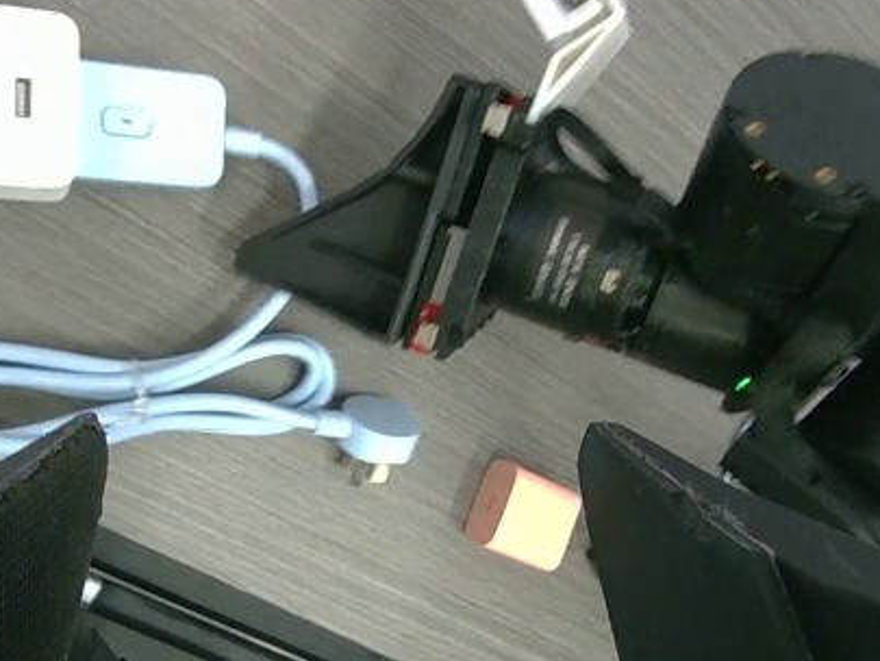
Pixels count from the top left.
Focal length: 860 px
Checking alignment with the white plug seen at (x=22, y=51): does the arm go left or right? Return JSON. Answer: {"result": "left"}
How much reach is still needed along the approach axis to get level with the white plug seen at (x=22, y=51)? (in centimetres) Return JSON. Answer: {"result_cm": 15.6}
